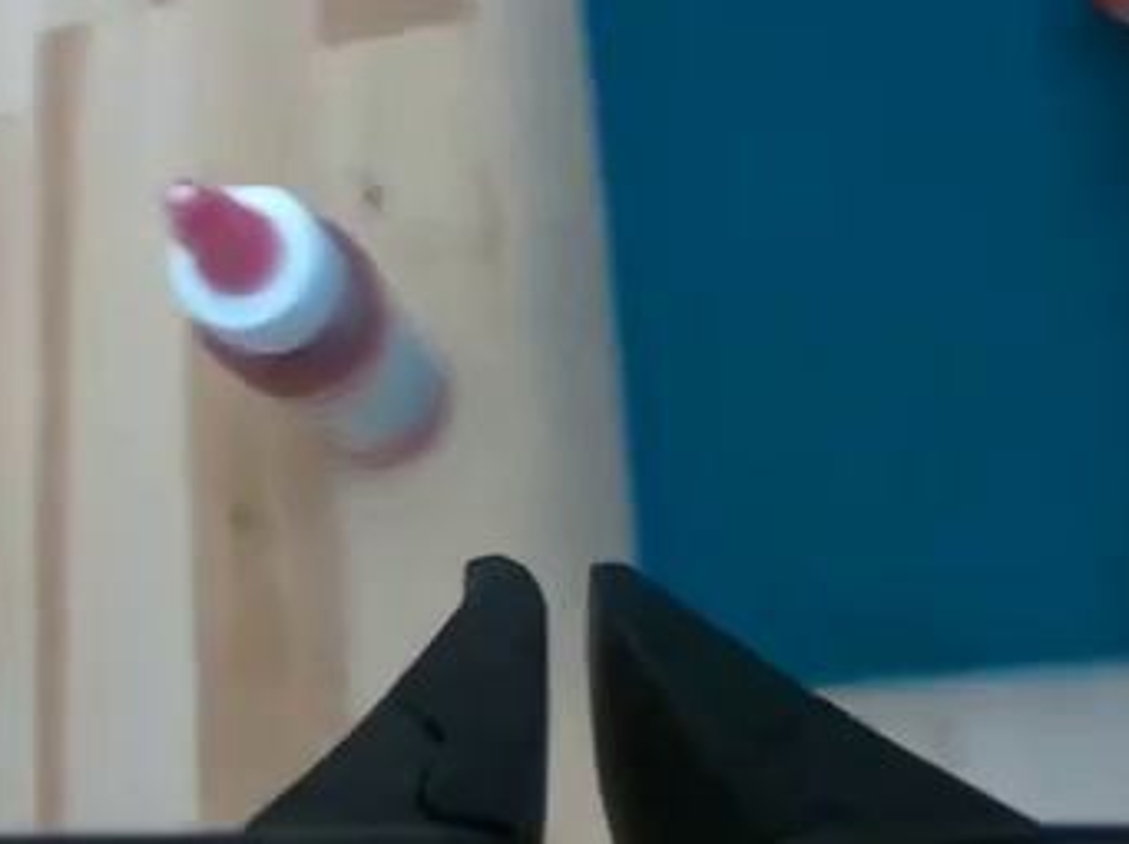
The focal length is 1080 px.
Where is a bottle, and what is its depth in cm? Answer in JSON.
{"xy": [276, 282], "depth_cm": 18.4}
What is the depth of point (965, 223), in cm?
26.4
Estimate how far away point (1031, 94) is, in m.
0.268
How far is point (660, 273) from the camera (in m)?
0.275
